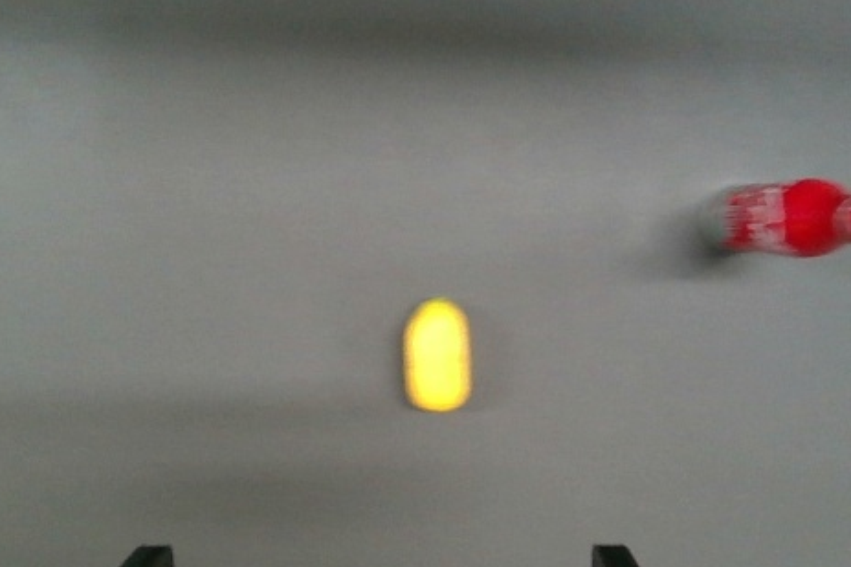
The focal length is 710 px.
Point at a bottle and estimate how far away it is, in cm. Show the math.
Pixel: (800, 219)
Endpoints: (808, 178), (808, 255)
Size in the image = 255 - 178 = 77 px
Actual size ≈ 4.8 cm
Distance = focal length * actual size / size in the image = 710 * 4.8 / 77 = 44.3 cm
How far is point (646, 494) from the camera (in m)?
0.589
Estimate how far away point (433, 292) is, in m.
0.563
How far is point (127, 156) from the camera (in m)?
0.543
